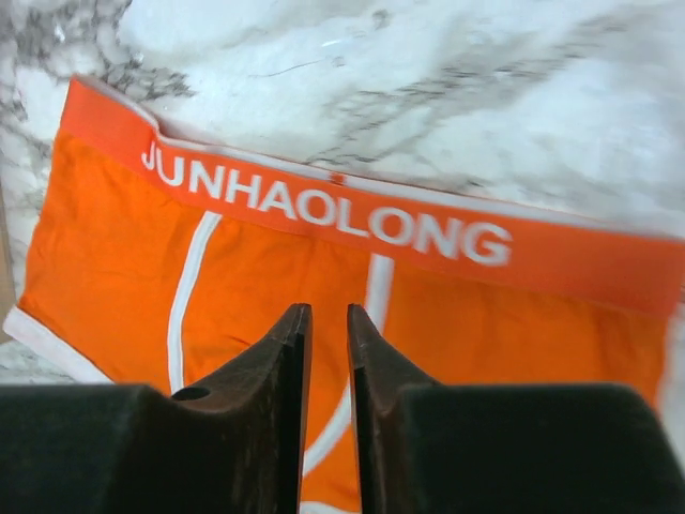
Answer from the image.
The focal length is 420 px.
A crop window is centered on the waistband located at (x=541, y=251). To re-center it on the underwear located at (x=174, y=246), which way should it slide, right or left? Left.
For someone standing across from the camera and looking straight back at it, is the waistband located at (x=541, y=251) to the left or right of the underwear located at (x=174, y=246)? Left.
